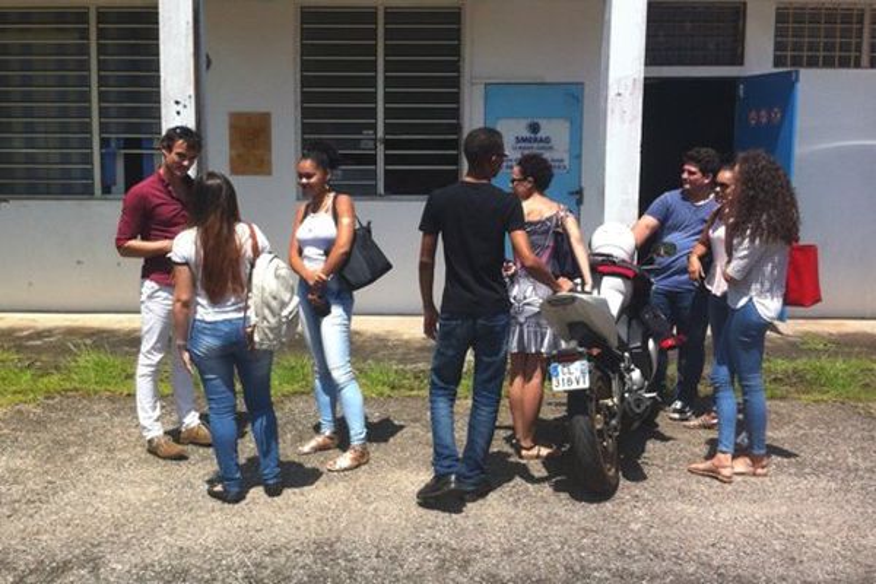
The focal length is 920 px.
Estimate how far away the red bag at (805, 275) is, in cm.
475.0
